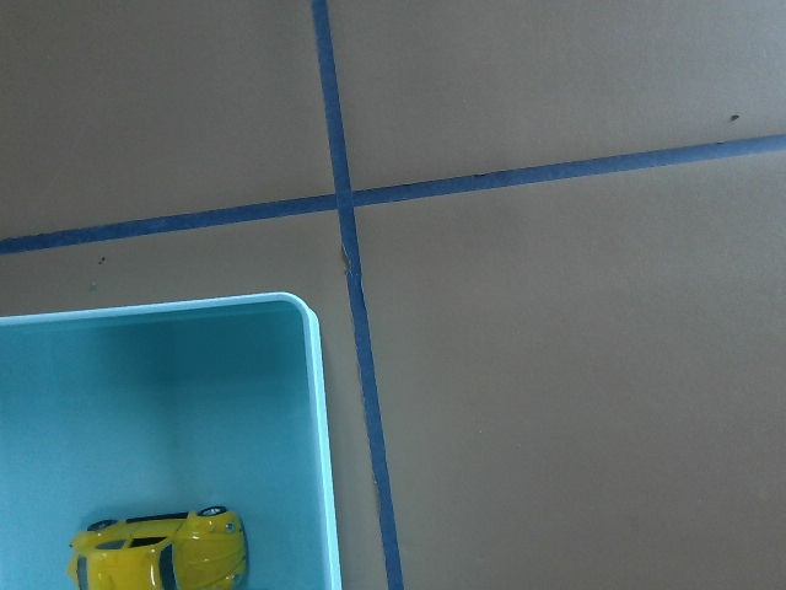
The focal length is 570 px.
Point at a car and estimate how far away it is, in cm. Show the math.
Location: (181, 550)
Edge pixels: (73, 547), (246, 547)
Span in the image = 246 − 73 = 173 px
Actual span ≈ 10.4 cm
Distance = focal length × actual span ÷ span in the image = 570 × 10.4 ÷ 173 = 34.3 cm
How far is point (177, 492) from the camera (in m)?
0.37
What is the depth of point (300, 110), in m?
0.37
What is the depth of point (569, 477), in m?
0.37
